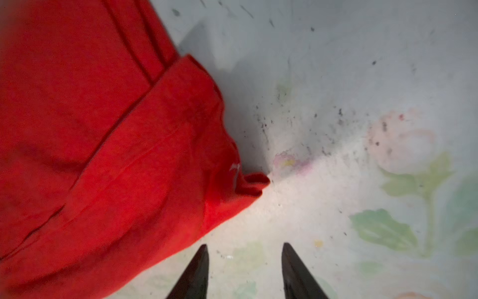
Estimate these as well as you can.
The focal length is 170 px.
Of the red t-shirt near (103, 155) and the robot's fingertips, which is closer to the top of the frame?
the red t-shirt near (103, 155)
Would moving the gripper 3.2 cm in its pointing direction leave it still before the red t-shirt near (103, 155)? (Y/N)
Y
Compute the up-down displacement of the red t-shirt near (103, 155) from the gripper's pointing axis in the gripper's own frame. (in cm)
up: 3.0 cm
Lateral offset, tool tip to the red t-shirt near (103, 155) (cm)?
left: 10.6 cm
